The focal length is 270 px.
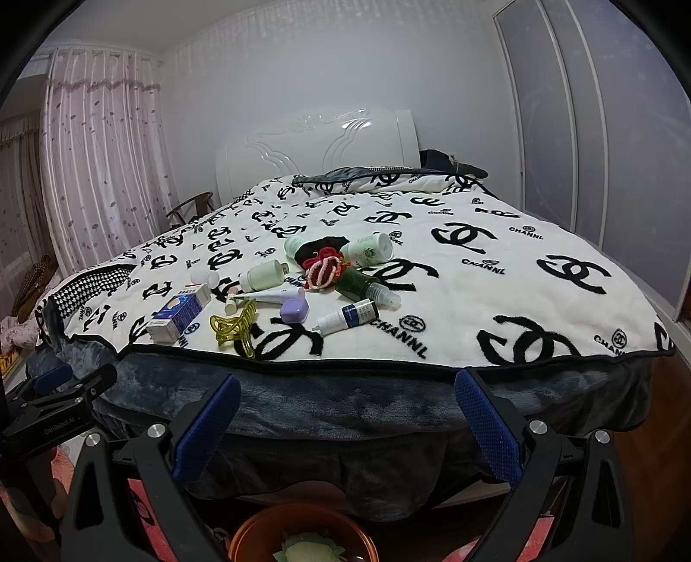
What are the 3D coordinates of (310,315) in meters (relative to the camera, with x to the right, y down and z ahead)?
(-0.046, 0.018, 0.320)

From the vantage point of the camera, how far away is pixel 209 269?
0.56 meters

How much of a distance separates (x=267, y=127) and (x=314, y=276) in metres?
2.25

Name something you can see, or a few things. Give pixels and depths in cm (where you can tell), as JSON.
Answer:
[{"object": "orange bowl", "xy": [268, 525]}, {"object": "purple case", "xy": [295, 310], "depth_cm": 31.4}, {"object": "wardrobe", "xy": [583, 130]}, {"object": "dark green bottle", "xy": [361, 283], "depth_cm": 31.1}, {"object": "blue-and-white medicine box", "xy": [178, 318], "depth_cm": 32.2}, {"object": "small dropper bottle", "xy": [349, 318], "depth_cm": 27.3}]

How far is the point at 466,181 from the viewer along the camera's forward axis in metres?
0.79

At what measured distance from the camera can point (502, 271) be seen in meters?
0.31

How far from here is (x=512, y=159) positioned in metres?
1.96

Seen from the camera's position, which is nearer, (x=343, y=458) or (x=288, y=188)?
(x=343, y=458)

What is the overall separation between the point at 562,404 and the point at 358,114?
7.673 feet

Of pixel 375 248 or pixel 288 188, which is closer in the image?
pixel 375 248

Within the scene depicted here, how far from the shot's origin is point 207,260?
2.027 ft

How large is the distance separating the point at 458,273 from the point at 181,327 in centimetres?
39.2

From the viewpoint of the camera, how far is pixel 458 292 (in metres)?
0.30

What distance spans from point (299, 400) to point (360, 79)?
97.11 inches

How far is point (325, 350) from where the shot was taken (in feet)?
0.84

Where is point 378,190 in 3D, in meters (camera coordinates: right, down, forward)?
(0.116, -0.416, 0.948)

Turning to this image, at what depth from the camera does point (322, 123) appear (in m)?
1.88

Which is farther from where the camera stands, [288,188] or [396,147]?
[396,147]
